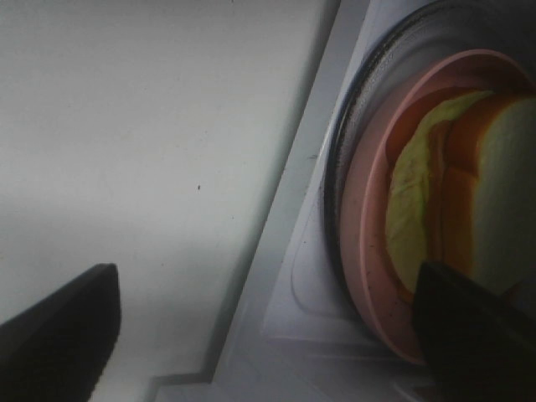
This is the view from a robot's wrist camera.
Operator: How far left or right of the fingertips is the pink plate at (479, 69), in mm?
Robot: Right by 147 millimetres
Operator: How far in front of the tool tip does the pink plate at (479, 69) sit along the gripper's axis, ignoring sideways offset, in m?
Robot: 0.191 metres
